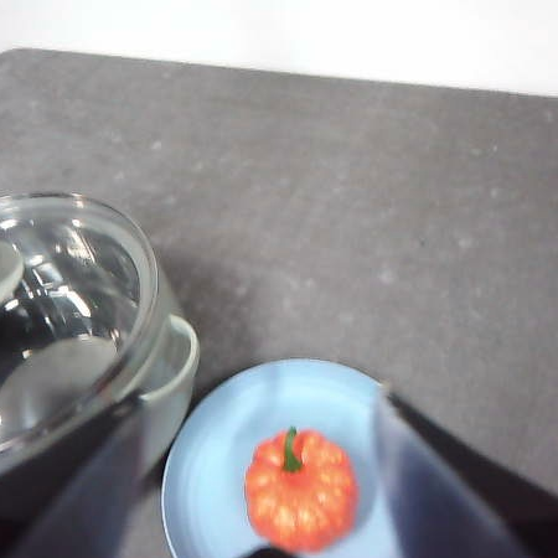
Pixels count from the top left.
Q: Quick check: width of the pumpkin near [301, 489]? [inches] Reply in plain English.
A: The span of the pumpkin near [301, 489] from edge to edge is 2.9 inches.
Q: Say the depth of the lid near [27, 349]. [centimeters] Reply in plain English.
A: In camera coordinates, the lid near [27, 349] has a depth of 51.8 centimeters.
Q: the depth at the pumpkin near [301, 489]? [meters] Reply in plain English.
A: In this image, the depth of the pumpkin near [301, 489] is roughly 0.366 meters.
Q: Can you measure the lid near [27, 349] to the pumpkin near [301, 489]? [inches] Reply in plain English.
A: The lid near [27, 349] and the pumpkin near [301, 489] sit about 11.7 inches from each other.
